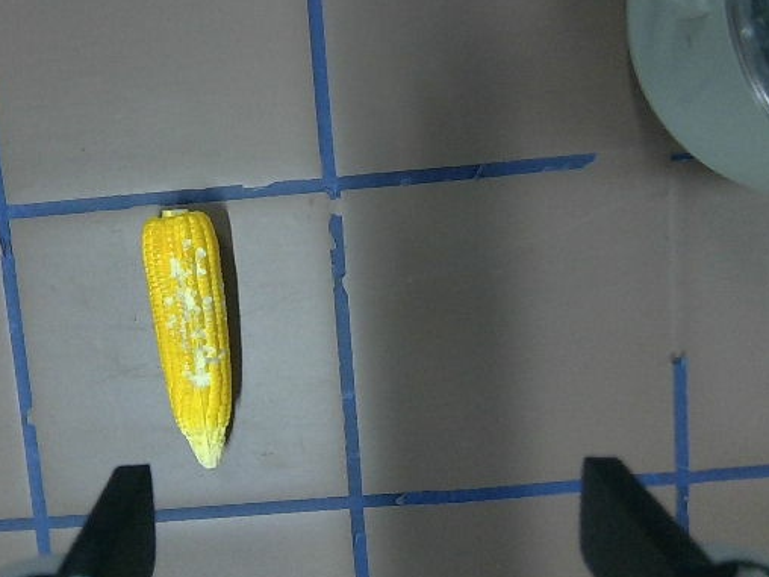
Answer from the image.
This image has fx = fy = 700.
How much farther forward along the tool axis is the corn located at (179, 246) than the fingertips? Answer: Around 29.9 centimeters.
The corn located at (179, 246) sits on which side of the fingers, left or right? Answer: Left.
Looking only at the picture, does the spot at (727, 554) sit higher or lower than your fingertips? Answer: Lower.
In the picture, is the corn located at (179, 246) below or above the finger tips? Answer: Above.
